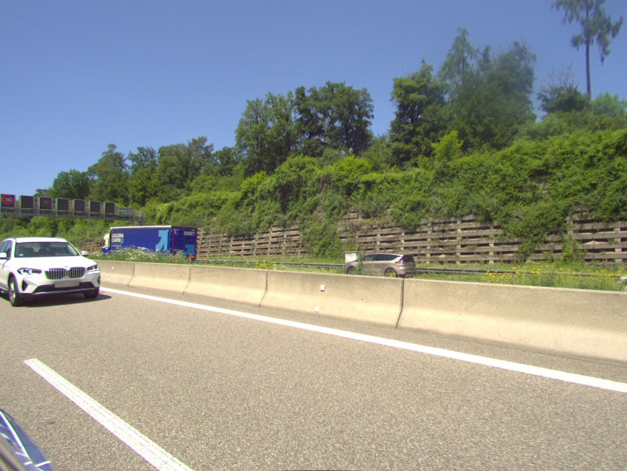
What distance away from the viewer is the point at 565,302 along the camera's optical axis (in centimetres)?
493

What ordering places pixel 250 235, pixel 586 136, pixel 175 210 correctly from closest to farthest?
pixel 586 136
pixel 250 235
pixel 175 210

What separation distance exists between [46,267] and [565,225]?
27077 millimetres

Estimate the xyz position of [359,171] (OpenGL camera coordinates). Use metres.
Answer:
(4.42, 6.00, -37.48)

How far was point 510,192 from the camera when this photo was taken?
89.7ft

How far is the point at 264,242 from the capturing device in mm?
44290

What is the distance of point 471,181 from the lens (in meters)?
29.5

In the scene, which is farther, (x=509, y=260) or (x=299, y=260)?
(x=299, y=260)

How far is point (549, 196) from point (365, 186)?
15.2m

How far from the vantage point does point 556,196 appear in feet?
83.4

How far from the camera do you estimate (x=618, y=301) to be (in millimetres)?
4588

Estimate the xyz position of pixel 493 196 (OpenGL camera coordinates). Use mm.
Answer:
(13194, 2788, -28397)

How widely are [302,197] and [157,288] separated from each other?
2988cm

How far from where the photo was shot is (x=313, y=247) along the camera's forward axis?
127ft

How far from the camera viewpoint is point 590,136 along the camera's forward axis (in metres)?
25.2

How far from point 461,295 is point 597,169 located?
79.7ft

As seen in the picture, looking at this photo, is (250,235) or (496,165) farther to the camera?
(250,235)

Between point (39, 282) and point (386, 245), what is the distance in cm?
2639

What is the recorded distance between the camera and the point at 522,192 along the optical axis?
27.1 m

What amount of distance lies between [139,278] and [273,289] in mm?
6720

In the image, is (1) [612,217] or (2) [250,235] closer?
(1) [612,217]

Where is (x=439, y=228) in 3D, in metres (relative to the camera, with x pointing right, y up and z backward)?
(9.89, 0.52, -30.40)

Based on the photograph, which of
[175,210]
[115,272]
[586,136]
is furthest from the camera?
[175,210]
